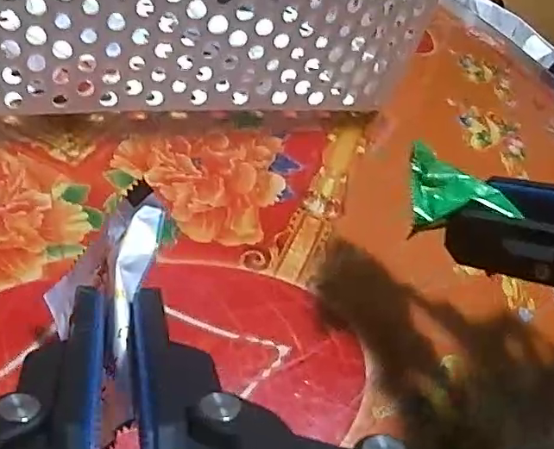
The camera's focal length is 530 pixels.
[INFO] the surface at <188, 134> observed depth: 0.27 meters
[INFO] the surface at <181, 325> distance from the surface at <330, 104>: 0.16 meters
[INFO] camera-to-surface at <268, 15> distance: 0.23 meters
